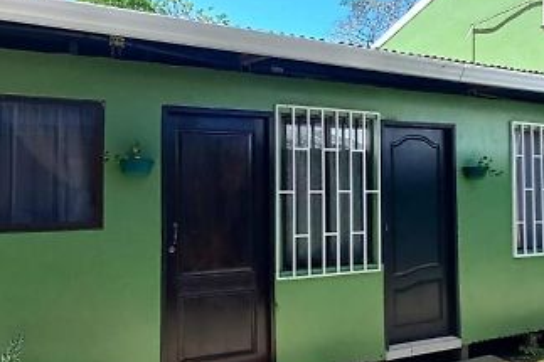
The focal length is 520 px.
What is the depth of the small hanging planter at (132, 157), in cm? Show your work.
Edge pixels: (104, 159), (154, 159)
True span ≈ 33.5 cm
Span in the image = 154 - 104 = 50 px
Depth = focal length · true span / span in the image = 520 · 33.5 / 50 = 348.4 cm
